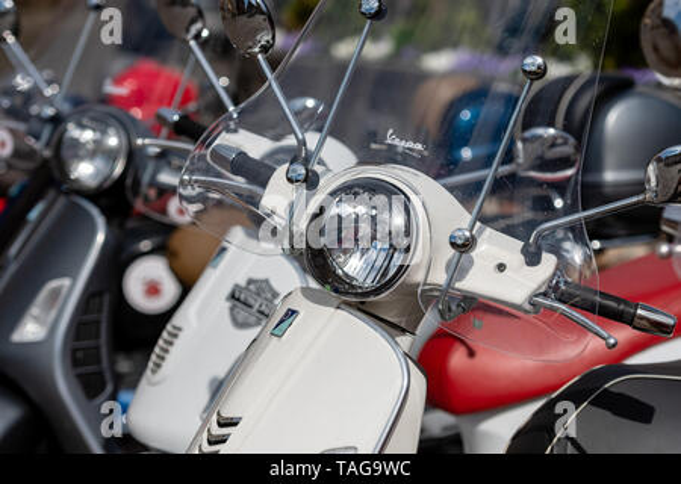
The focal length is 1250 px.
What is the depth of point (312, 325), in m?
1.730
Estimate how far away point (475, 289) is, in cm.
169.0
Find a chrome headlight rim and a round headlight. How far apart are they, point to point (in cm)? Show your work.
Chrome headlight rim: pixel (326, 263), depth ≈ 168.1 cm
Round headlight: pixel (360, 239), depth ≈ 165.4 cm
Difference in the image plane ≈ 5.6 cm
Depth difference = 168.1 - 165.4 = 2.7 cm
Distance = √(difference in the image plane² + depth difference²) = √(5.6² + 2.7²) = 6.2 cm
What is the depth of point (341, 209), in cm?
165.5
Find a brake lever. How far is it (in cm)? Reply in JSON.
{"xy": [575, 318], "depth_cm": 165.7}
